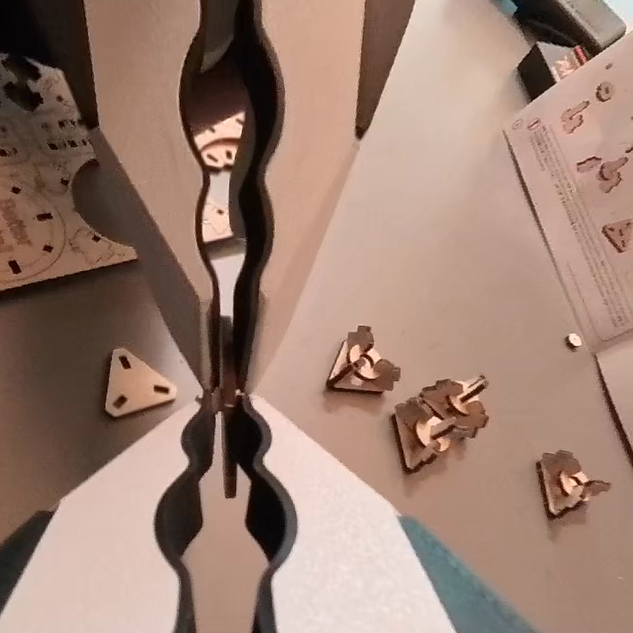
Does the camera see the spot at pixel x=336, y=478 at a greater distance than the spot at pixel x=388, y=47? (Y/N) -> N.
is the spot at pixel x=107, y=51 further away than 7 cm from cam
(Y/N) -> Y.
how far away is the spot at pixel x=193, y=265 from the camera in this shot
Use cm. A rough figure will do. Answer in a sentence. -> I'd estimate 13 cm.
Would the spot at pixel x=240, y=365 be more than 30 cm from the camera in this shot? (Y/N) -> N.
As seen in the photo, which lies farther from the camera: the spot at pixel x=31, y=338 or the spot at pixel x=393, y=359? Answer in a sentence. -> The more distant is the spot at pixel x=393, y=359.
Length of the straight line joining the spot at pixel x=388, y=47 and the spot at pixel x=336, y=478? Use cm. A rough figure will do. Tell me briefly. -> 10 cm
